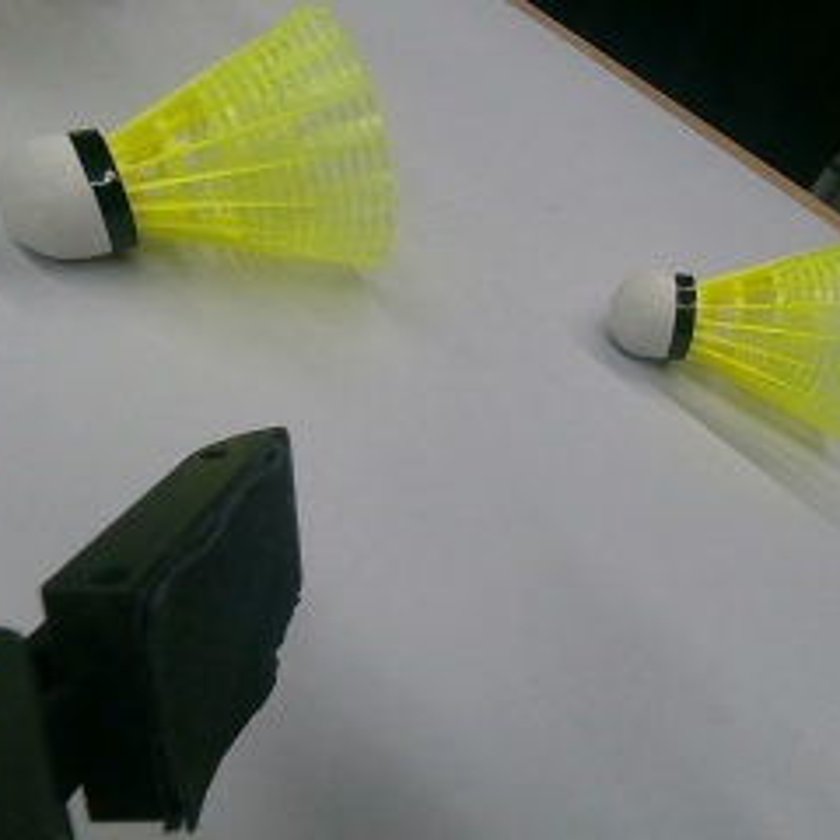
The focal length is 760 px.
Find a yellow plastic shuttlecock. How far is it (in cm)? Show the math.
Pixel: (243, 166)
Edge pixels: (89, 257), (377, 113)
Apparent size = √((377 − 89)² + (257 − 113)²) = 322 px
Actual size ≈ 7.3 cm
Depth = focal length × actual size ÷ apparent size = 760 × 7.3 ÷ 322 = 17.2 cm
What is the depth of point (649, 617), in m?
0.169
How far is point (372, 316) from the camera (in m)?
0.204
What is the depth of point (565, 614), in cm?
16.1
